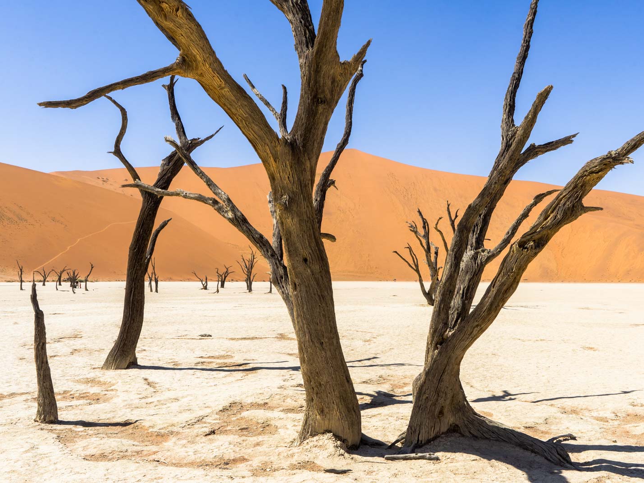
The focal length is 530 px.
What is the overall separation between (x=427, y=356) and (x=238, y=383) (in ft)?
11.0

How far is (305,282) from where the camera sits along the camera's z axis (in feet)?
12.9

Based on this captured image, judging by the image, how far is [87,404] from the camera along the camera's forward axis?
5.89 metres

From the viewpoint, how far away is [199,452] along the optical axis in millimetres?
4220

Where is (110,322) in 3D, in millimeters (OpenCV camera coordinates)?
(-5447, 2100, 13593)

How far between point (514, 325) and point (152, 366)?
890 cm

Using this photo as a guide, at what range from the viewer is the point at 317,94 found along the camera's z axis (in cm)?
386

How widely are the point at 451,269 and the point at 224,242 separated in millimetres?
65770

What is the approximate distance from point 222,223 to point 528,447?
238 feet

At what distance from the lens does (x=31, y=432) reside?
4698 mm

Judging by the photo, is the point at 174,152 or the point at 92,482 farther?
the point at 174,152

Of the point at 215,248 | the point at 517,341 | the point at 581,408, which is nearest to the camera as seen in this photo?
the point at 581,408

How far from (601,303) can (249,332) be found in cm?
1682

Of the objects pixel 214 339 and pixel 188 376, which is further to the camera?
pixel 214 339

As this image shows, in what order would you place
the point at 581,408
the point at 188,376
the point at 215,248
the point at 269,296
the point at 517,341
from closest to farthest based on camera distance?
the point at 581,408 → the point at 188,376 → the point at 517,341 → the point at 269,296 → the point at 215,248

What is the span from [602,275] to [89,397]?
206 ft

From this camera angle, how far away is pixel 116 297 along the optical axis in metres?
25.2

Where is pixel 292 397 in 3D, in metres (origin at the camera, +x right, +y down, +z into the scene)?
(-0.34, 1.77, 5.96)

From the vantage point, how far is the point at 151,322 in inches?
564

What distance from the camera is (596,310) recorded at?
1787 cm

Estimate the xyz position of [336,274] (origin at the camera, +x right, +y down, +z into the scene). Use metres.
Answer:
(1.76, 3.83, 61.74)

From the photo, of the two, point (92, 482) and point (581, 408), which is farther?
point (581, 408)

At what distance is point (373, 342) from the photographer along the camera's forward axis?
10.5m
